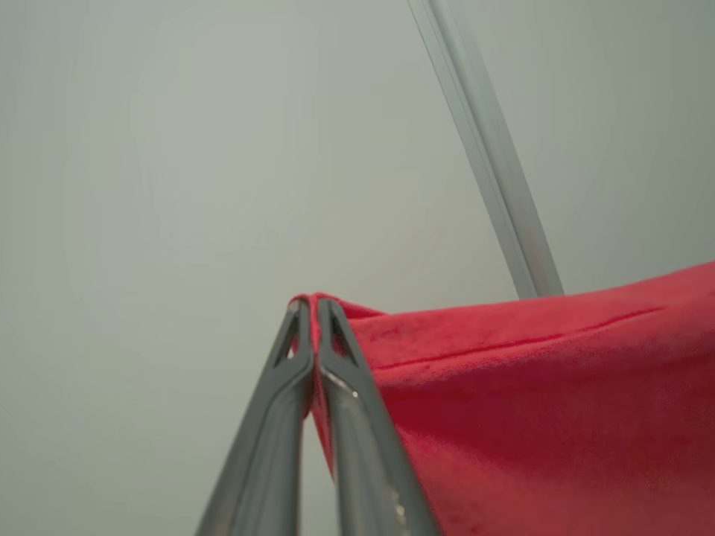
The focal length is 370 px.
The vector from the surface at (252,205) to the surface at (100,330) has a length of 242 millimeters.
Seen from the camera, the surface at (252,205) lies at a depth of 461 millimeters.
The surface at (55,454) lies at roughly 409 millimeters from the camera.
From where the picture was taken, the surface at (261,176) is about 463 millimeters away.
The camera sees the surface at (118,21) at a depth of 421 millimeters.
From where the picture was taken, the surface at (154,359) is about 436 millimeters away.
